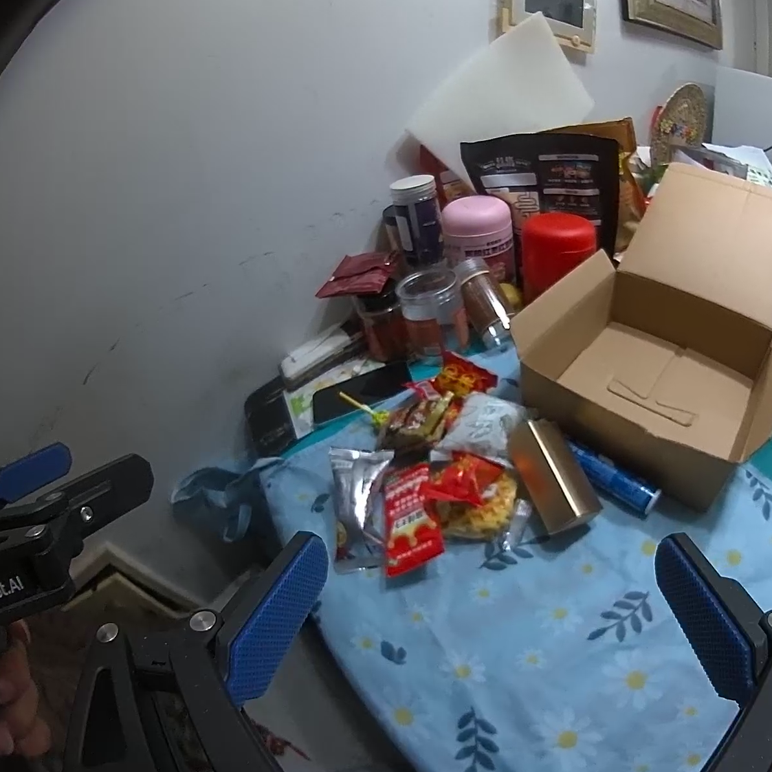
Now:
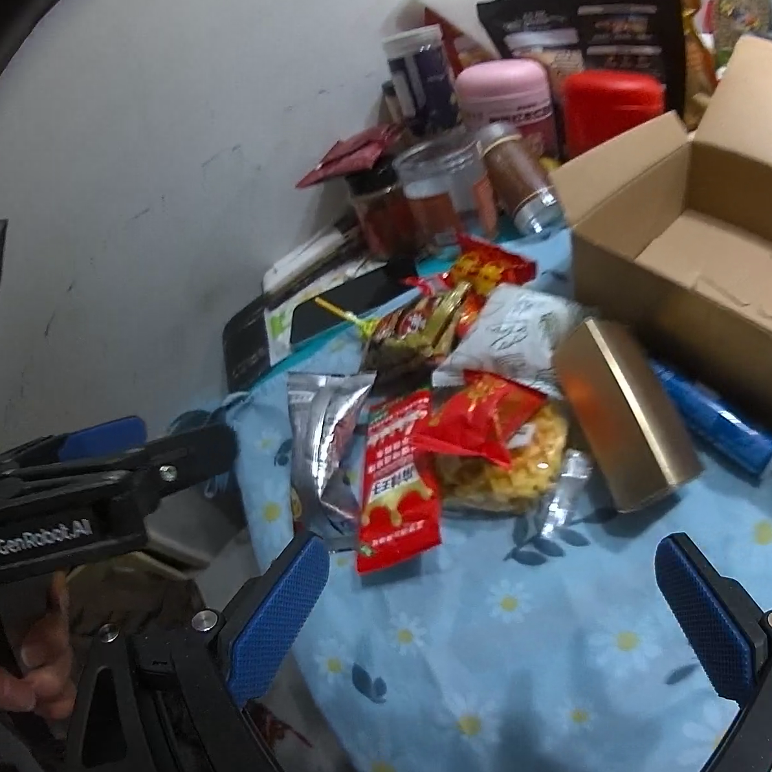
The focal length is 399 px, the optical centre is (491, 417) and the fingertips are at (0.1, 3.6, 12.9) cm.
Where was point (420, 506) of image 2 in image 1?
[429, 532]
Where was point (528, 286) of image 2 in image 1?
[491, 393]
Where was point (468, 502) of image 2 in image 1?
[456, 532]
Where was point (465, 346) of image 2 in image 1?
[452, 435]
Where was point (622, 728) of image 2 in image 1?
[561, 667]
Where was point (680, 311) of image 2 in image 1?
[587, 412]
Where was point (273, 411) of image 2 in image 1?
[308, 474]
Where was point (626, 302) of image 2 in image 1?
[554, 405]
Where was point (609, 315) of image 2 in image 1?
[543, 415]
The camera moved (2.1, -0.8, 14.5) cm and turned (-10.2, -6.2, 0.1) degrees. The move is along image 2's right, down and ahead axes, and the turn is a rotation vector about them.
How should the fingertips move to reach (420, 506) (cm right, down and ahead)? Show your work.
In image 1: (429, 532)
Lens distortion: small
With the camera's turn undone = (429, 532) rotated by (10.2, 6.2, -0.1) degrees = (474, 457)
Parallax in x = 474 - 420 = 54 px
Pixels from centre = 474 - 491 = -17 px
Depth = (focal length · move right - pixels from centre · move ahead) / parallax = (399 · 2.1 - (-17) · 14.5) / 54 = (837.9 - (-246.5)) / 54 = 1084.4 / 54 = 20.1 cm
Right of the camera ≈ -3.7 cm
Down from the camera ≈ 4.6 cm
Offset = (right, down, depth) - fingertips = (-3.7, 4.6, 20.1) - (0.1, 3.6, 12.9) = (-3.8, 1.0, 7.2) cm
Between the fingers? no
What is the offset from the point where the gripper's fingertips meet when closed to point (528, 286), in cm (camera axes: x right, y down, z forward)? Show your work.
In image 1: (491, 393)
Lens distortion: too large to triangulate
Estimated depth ≈ 33.1 cm
Right of the camera ≈ 3.2 cm
Down from the camera ≈ -11.3 cm
Offset = (right, down, depth) - fingertips = (3.2, -11.3, 33.1) - (0.1, 3.6, 12.9) = (3.1, -14.9, 20.2) cm
Between the fingers? no
